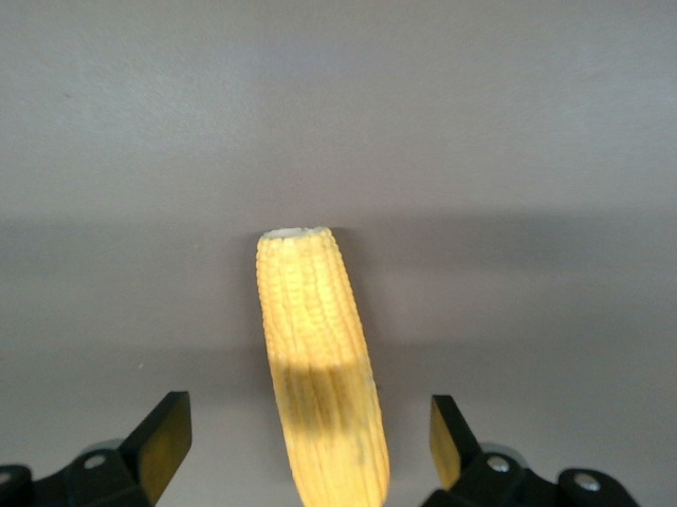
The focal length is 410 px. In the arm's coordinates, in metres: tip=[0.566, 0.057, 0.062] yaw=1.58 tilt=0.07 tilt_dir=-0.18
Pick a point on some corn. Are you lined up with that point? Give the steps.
Corn: at (317, 371)
Spot straight below the gripper: (317, 380)
Gap right in the picture ≈ 0.000 m
Gap up in the picture ≈ 0.004 m
Picture right, in the arm's axes = (cos(yaw), sin(yaw)) = (cos(1.58), sin(1.58)) = (-0.009, 1.000)
Picture up, in the arm's axes = (-sin(yaw), cos(yaw)) = (-1.000, -0.009)
Move = gap right × picture right + gap up × picture up = 0.000 × (-0.009, 1.000) + 0.004 × (-1.000, -0.009) = (-0.004, 0.000) m
Goal = tip + move = (0.566, 0.057) + (-0.004, 0.000) = (0.562, 0.057) m
Distance to move = √((-0.004)² + 0.000²) = 0.004 m
Lined up (within 0.02 m)? 0.004 < 0.02, so yes
